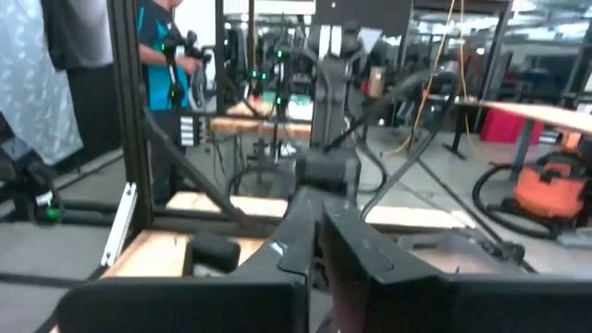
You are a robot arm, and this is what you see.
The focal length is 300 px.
Pixel [13, 213] sits 615 mm from the camera.
Comparing pixel [484, 203] and pixel [195, 127], the smaller distance from the camera belongs to pixel [195, 127].
The depth of pixel [446, 215] is 776 mm.
The z-distance from the camera to pixel [534, 171] is 2498 mm.
Pixel [75, 214] is at a depth of 645 mm.
Pixel [353, 227] sits 82 mm from the camera.
